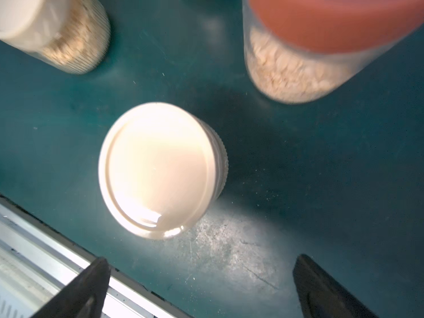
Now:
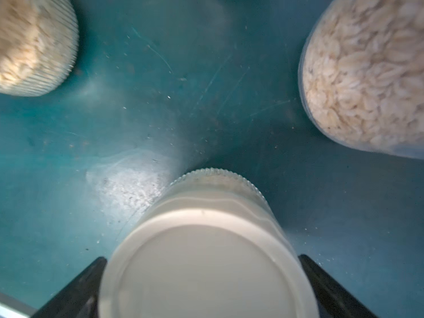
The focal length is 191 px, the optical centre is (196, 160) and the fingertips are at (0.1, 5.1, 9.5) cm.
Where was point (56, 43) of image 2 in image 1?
[95, 37]
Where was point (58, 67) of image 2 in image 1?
[95, 53]
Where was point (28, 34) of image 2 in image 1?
[80, 30]
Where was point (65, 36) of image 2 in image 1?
[101, 34]
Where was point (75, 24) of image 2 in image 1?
[108, 28]
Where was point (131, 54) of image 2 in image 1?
[141, 47]
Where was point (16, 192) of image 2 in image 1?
[58, 142]
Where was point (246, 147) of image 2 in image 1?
[214, 108]
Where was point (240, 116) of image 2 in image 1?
[210, 86]
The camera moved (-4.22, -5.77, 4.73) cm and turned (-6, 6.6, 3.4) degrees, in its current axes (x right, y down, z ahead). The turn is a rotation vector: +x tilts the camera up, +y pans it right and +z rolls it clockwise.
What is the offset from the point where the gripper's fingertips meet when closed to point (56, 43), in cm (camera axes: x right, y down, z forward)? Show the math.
In image 1: (95, 37)
Lens distortion: small, but non-square pixels can throw off triangulation
Depth ≈ 11.7 cm
Right of the camera ≈ -8.7 cm
Down from the camera ≈ -6.6 cm
From the fingertips = (right, down, depth) - fingertips = (-8.7, -6.6, 11.7) - (0.1, 5.1, 9.5) = (-8.8, -11.7, 2.2) cm
Is that point where the fingertips would close? no
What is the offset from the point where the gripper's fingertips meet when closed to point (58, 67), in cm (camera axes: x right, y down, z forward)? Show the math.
In image 1: (95, 53)
Lens distortion: small, but non-square pixels can throw off triangulation
Depth ≈ 12.7 cm
Right of the camera ≈ -9.2 cm
Down from the camera ≈ -5.7 cm
From the fingertips = (right, down, depth) - fingertips = (-9.2, -5.7, 12.7) - (0.1, 5.1, 9.5) = (-9.3, -10.8, 3.2) cm
Is that point where the fingertips would close? no
